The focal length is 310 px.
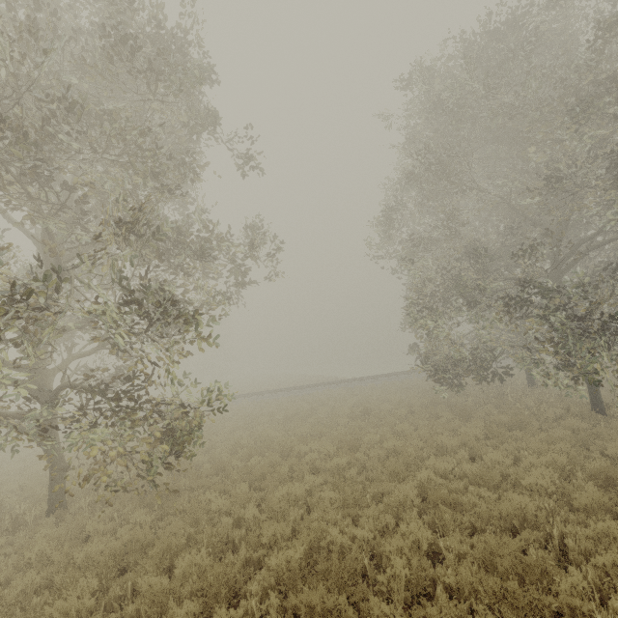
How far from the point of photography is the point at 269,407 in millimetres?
21781

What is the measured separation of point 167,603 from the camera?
5.18 meters

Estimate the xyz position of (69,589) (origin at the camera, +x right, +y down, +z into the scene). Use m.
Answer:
(-3.99, 4.66, 5.13)

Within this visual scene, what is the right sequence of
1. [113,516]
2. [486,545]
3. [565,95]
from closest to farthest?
1. [486,545]
2. [113,516]
3. [565,95]

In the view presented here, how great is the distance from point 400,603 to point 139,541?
532cm

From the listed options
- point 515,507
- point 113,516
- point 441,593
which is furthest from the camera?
point 113,516

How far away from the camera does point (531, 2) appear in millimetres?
11375

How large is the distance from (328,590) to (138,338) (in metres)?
5.51

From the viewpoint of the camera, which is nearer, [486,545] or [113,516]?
[486,545]

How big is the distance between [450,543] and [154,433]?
21.2ft

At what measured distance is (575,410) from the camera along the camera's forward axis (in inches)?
446

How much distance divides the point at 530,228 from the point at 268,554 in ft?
50.6

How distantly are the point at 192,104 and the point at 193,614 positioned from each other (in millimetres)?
11444

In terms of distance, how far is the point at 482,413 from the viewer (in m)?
13.1

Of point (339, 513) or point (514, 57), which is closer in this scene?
point (339, 513)

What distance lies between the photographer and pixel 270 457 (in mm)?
10344

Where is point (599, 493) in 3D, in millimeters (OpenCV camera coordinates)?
(5513, 3513, 5871)

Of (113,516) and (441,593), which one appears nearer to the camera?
(441,593)

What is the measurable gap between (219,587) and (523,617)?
432 cm

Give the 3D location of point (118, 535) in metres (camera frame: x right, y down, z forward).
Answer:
(-4.47, 5.31, 7.25)

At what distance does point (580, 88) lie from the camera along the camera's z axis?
30.1 feet

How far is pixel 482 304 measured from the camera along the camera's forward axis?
1055 centimetres

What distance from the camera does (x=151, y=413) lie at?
6.91 meters
